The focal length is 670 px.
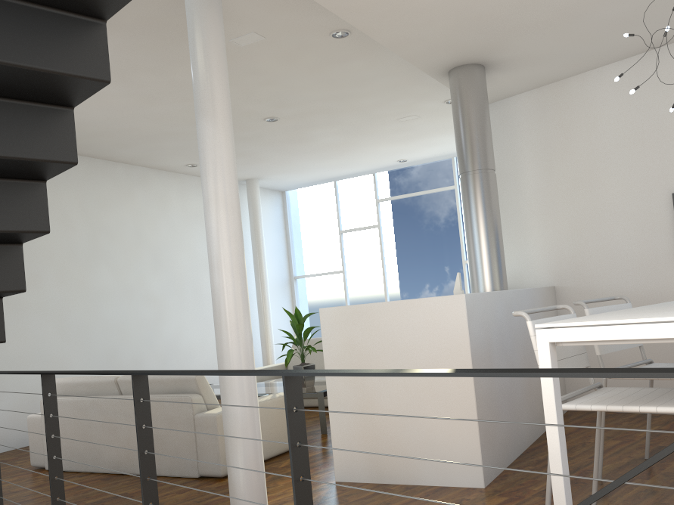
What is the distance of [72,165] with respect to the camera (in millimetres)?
2008

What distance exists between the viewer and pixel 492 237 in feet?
12.9

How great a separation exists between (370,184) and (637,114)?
4299 mm

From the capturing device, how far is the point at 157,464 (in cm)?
370

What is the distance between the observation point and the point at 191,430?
11.7 feet

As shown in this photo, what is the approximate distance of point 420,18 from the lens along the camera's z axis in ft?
10.9

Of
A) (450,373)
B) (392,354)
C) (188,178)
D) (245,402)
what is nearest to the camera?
(450,373)

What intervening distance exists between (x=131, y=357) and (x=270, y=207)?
292 centimetres

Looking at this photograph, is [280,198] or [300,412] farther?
[280,198]

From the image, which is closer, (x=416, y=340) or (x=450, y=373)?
(x=450, y=373)

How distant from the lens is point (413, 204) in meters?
7.87

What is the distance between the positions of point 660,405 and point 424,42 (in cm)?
233

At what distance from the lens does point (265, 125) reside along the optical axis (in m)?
5.63

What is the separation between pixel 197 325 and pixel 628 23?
499cm

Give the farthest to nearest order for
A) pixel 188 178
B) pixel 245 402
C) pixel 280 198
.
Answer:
pixel 280 198
pixel 188 178
pixel 245 402

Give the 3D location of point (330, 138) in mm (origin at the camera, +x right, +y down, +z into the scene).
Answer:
(-55, -1051, 6267)

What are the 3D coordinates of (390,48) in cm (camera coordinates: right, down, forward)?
(29, -110, 366)

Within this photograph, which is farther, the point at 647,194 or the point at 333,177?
the point at 333,177

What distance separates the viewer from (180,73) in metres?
4.32

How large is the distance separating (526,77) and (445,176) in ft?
10.9

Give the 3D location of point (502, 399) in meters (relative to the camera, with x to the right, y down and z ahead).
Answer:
(0.80, 0.71, 3.20)

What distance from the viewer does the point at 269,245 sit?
329 inches

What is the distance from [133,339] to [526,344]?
394 cm
